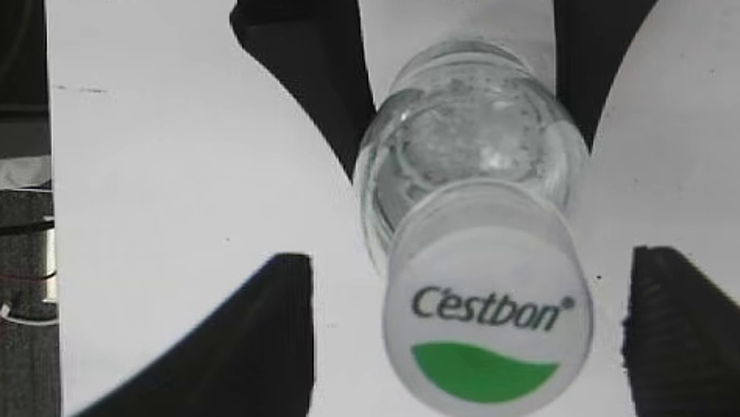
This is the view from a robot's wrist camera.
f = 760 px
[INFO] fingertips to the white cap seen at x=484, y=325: 1 centimeter.
